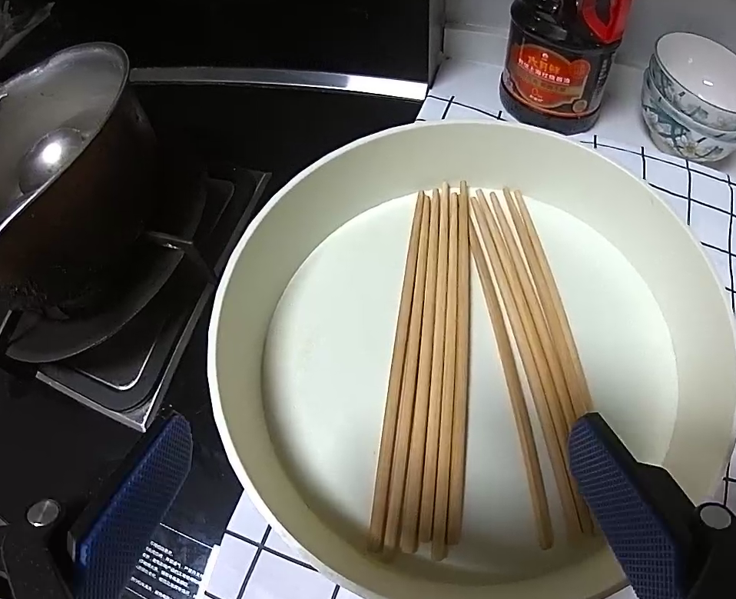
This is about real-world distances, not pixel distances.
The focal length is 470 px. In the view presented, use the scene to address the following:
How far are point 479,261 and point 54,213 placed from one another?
261mm

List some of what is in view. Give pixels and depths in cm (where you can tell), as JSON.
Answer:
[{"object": "round cream tray", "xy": [719, 307], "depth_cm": 21.9}, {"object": "soy sauce bottle", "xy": [569, 0], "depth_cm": 29.0}, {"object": "pot", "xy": [35, 184]}]

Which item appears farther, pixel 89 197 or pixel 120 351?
pixel 120 351

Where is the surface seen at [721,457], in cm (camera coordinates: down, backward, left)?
(8.2, -17.8, -17.6)

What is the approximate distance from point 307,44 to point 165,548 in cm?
44.9

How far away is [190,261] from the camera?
0.302 metres

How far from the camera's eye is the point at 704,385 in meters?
0.222

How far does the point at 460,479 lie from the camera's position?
23.8cm

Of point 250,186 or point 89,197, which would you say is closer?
point 89,197

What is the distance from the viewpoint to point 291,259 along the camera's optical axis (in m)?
0.300

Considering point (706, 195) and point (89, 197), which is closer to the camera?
point (89, 197)

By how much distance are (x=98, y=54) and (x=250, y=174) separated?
0.549 feet

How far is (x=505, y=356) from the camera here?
0.270 m

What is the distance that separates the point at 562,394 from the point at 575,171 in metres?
0.150

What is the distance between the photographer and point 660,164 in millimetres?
353

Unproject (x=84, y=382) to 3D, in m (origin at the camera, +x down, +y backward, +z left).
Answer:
(0.063, -0.302, 0.210)

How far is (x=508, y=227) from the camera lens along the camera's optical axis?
313 millimetres

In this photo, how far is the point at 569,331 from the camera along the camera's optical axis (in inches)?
10.81
